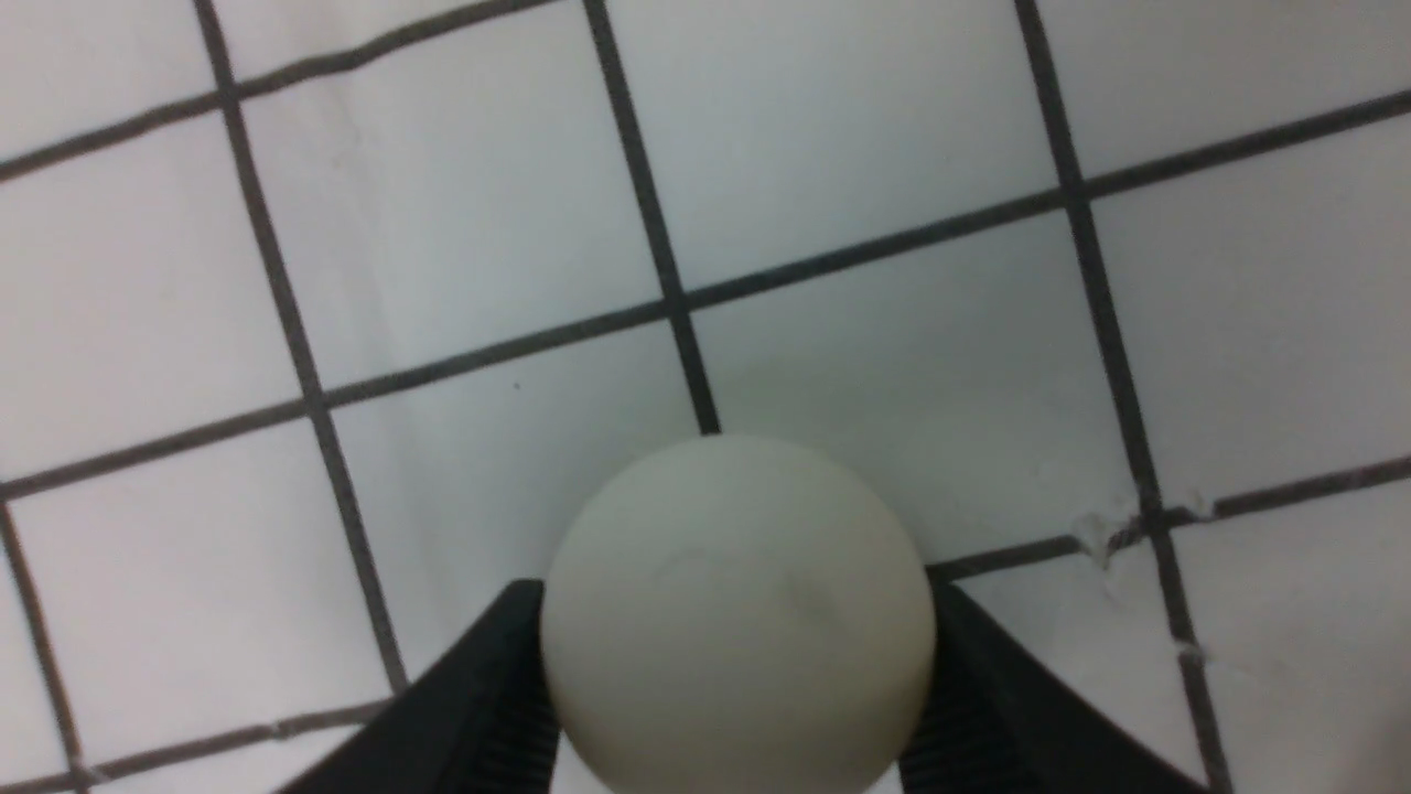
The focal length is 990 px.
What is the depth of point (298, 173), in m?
0.122
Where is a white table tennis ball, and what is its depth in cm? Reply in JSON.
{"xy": [736, 624], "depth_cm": 9.2}
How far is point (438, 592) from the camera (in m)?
0.124
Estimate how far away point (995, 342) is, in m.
0.115
